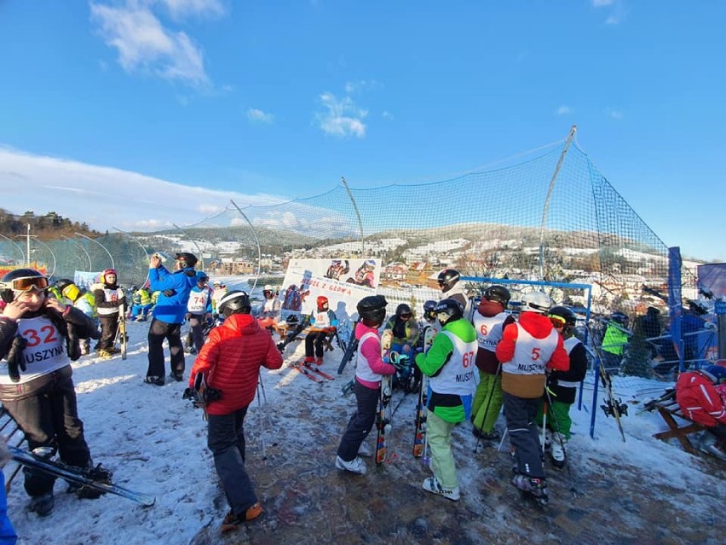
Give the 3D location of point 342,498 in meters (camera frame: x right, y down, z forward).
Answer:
(-0.21, 2.32, 3.46)

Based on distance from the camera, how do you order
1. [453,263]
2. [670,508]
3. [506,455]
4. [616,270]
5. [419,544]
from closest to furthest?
[419,544]
[670,508]
[506,455]
[616,270]
[453,263]

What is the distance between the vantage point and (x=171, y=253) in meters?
13.7

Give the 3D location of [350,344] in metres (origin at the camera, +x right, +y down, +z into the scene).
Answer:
(-0.28, 1.62, 7.63)

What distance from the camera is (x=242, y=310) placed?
3.25 m

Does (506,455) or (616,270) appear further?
(616,270)

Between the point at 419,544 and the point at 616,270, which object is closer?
the point at 419,544

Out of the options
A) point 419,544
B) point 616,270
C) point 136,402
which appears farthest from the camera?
point 616,270

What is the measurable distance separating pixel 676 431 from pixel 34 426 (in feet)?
25.0

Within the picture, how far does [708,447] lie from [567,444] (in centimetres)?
182

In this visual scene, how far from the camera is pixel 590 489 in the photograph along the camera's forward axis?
382cm

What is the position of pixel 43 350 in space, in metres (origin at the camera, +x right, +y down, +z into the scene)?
(-2.90, 0.70, 3.06)

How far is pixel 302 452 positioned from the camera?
14.1ft

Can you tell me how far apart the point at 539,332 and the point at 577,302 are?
14.1ft

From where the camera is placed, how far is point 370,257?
9414 millimetres

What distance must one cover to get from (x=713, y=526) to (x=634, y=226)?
520 centimetres

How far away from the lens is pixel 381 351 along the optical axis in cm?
376

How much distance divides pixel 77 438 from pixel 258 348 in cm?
193

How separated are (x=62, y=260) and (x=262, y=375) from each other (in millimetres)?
18094

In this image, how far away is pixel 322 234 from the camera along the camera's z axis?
10461 millimetres

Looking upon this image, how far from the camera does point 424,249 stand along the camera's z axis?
884cm

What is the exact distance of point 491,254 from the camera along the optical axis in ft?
25.5

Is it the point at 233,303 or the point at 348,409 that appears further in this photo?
the point at 348,409
